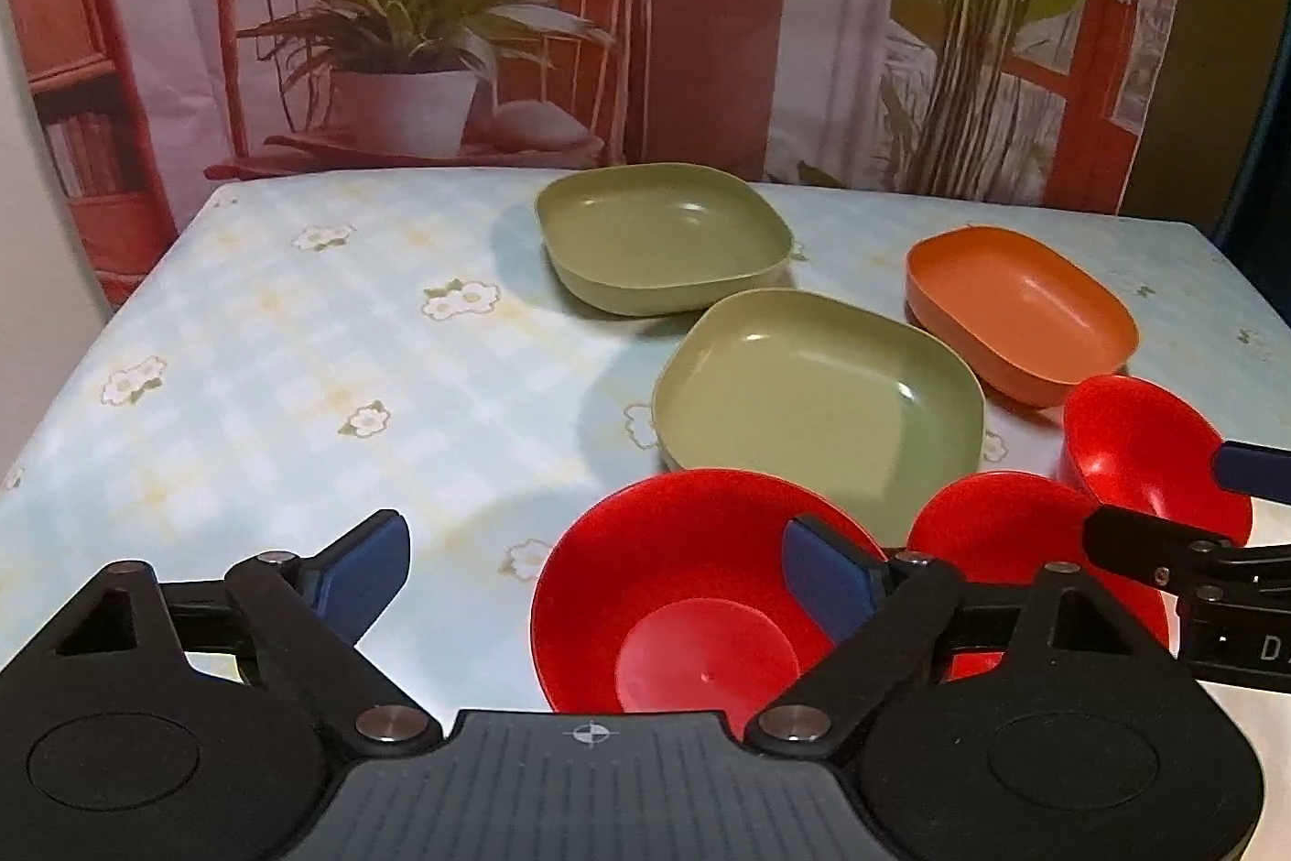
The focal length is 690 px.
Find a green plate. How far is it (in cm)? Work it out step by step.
Location: (664, 237)
Edges: (546, 249), (786, 226)
Size in pixels = √((786 - 546)² + (249 - 226)²) = 241 px
Actual size ≈ 14.7 cm
Depth = focal length · actual size / size in pixels = 690 · 14.7 / 241 = 42.1 cm
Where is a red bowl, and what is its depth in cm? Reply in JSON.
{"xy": [1137, 449], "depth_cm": 26.5}
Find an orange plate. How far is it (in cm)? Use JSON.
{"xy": [1025, 316], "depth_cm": 37.4}
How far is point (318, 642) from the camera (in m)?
0.073
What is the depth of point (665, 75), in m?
0.552
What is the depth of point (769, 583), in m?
0.234
